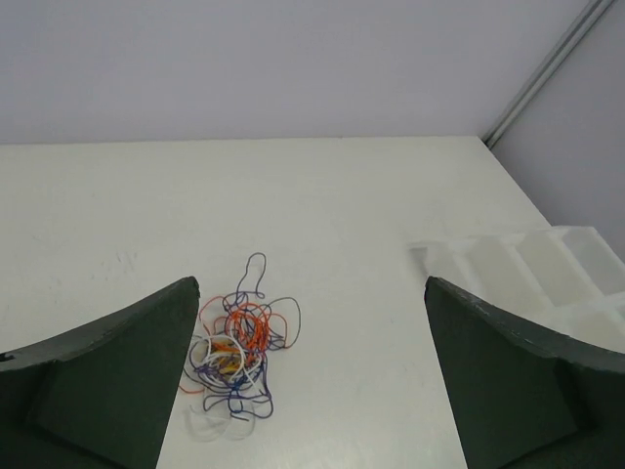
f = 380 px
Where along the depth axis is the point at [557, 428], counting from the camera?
Estimated at 6.9 centimeters.

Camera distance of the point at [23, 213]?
It's about 49.7 centimeters away.

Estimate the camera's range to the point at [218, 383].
It's 43.9 centimeters away.

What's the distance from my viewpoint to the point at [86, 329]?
About 9.1 centimeters.

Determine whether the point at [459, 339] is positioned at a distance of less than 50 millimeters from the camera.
no

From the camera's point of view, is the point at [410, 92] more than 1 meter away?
no

